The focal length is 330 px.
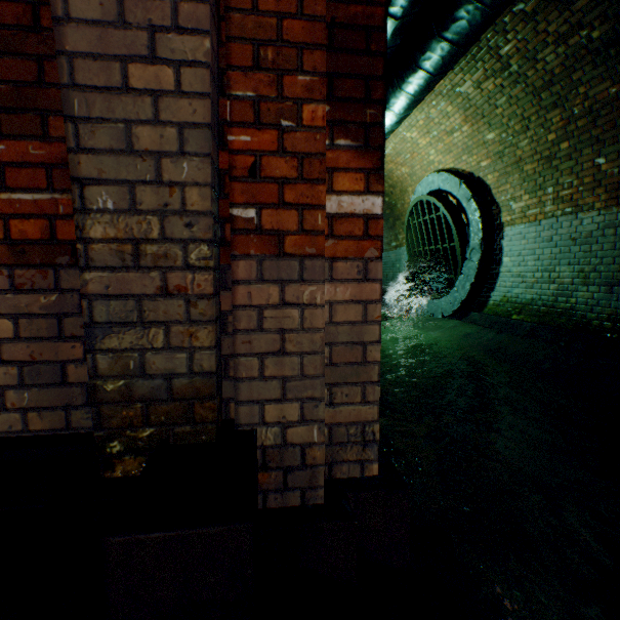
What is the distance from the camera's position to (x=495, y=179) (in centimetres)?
610

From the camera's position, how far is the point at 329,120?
1.35m

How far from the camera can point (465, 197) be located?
260 inches

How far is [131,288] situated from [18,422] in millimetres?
760

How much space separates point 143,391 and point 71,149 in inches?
32.3

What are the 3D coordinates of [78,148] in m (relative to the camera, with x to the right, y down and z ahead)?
(-0.73, -0.51, 1.02)

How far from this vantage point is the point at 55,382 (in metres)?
1.27

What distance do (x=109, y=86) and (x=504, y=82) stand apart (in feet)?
19.3

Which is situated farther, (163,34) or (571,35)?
(571,35)

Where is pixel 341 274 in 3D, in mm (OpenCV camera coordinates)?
(138, -157, 1434)

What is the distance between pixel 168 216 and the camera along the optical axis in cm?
108

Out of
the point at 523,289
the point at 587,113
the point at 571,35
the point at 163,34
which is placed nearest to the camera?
the point at 163,34

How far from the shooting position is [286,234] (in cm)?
123

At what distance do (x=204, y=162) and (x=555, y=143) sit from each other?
5734 millimetres

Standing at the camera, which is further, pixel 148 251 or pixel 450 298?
pixel 450 298

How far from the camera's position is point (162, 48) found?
3.32 ft

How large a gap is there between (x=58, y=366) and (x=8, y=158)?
780 mm

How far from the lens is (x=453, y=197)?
7.01 m

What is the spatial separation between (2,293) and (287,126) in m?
1.23

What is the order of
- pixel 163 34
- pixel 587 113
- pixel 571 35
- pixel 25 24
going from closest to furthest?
pixel 163 34
pixel 25 24
pixel 571 35
pixel 587 113

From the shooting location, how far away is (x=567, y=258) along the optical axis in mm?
4843

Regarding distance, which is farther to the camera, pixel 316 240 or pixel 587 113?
pixel 587 113

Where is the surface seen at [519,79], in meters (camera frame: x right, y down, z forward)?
(2.99, -3.30, 4.69)
